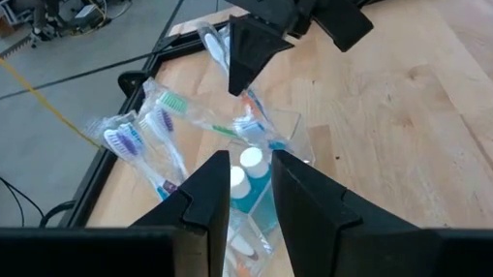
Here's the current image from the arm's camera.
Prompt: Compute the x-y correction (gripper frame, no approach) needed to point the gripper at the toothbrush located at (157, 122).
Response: It's 0.066 meters to the left and 0.054 meters down.

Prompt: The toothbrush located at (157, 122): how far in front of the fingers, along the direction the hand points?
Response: Around 0.162 meters forward.

